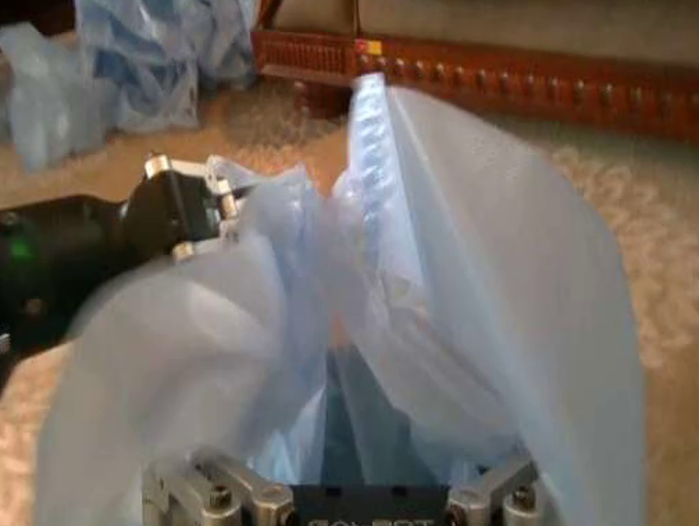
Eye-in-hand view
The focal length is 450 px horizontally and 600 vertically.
depth of the spot at pixel <91, 118>: 1084 mm
the spot at pixel <50, 149> depth value: 1076 mm
the spot at pixel <691, 274> vs the spot at pixel <259, 48> nearer: the spot at pixel <691, 274>
